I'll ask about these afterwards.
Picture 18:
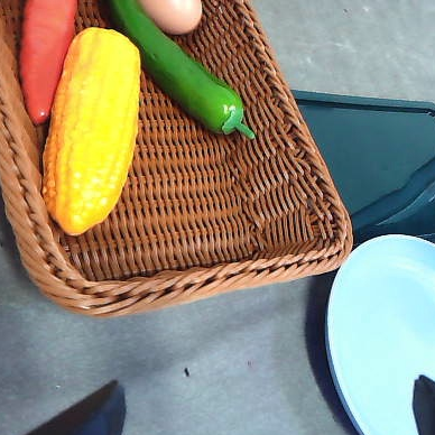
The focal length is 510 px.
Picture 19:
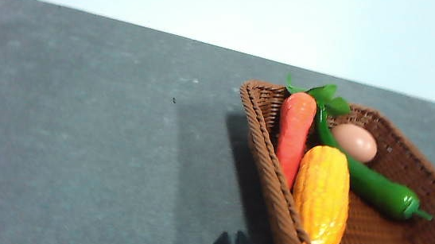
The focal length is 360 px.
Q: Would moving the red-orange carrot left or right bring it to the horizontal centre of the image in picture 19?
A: left
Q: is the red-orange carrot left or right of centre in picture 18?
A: left
